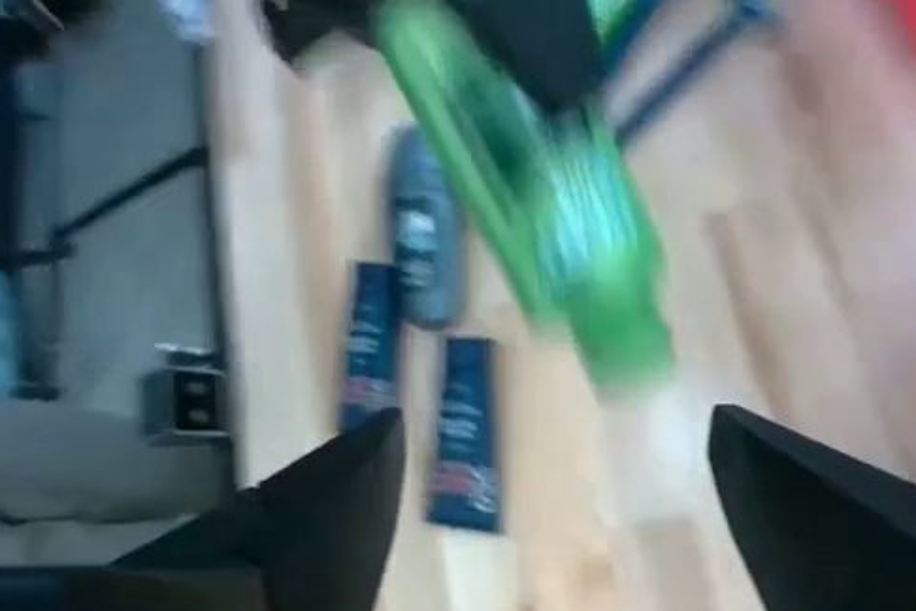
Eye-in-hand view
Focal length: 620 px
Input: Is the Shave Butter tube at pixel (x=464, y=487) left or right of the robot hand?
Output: I'm going with left.
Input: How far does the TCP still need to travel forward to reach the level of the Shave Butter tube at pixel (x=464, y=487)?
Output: 0.177 m more.
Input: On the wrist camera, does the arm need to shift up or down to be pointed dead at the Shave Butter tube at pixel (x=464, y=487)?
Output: Down in the wrist-cam view.
